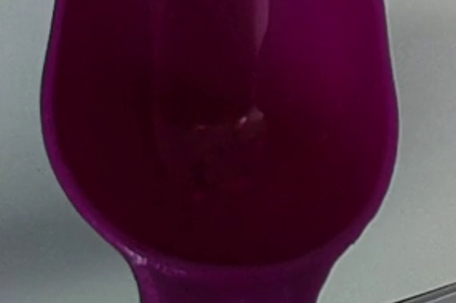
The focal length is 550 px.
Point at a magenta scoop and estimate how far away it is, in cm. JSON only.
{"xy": [219, 62], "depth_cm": 11.3}
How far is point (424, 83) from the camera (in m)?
0.299
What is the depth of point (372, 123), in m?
0.084
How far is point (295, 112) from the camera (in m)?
0.103
